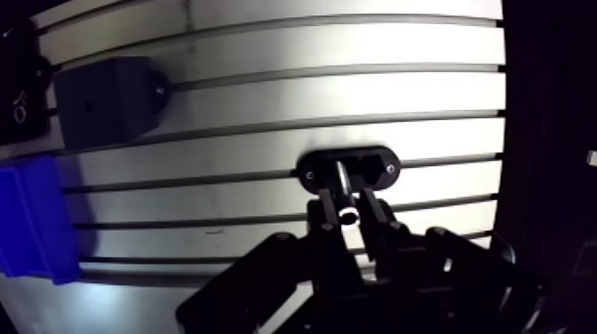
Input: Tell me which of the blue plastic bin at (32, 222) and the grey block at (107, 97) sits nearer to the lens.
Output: grey block
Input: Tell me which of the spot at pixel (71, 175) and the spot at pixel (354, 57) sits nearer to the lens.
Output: spot at pixel (354, 57)
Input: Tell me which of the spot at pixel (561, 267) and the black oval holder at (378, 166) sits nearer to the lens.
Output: black oval holder at (378, 166)
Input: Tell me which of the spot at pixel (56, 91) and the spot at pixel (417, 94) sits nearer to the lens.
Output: spot at pixel (56, 91)
